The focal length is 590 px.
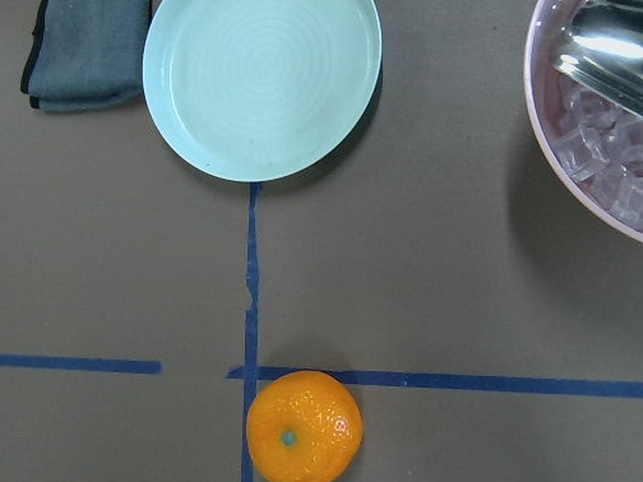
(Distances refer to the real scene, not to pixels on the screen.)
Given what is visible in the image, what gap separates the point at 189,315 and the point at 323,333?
0.107m

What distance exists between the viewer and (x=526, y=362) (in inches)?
15.30

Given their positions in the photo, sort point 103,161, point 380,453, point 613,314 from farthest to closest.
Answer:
point 103,161 > point 380,453 > point 613,314

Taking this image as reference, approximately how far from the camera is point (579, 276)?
38.3 centimetres

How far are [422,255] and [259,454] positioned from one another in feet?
0.559

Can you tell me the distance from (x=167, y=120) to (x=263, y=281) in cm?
14.7

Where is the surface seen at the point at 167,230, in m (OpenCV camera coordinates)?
(-0.121, -0.009, 0.469)

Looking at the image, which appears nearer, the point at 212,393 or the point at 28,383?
the point at 212,393

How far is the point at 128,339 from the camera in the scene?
0.470m

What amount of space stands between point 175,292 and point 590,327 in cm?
30.0

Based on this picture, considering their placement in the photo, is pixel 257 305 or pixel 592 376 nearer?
pixel 592 376

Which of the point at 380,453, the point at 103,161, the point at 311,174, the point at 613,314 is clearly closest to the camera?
the point at 613,314

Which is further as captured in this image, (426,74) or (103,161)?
(103,161)

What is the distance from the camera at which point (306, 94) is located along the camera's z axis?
0.443 m

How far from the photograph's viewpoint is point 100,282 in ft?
1.578

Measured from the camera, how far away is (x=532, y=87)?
310 millimetres

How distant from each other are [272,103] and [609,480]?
1.140 feet

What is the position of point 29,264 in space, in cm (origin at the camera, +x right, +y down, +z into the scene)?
(-24.2, 1.9, 50.0)

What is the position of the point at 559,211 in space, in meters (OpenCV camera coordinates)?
(0.160, -0.020, 0.391)

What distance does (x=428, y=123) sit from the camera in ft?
1.375

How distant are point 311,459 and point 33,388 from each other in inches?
10.17

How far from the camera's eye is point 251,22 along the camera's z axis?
1.510 ft

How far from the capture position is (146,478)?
1.498 feet
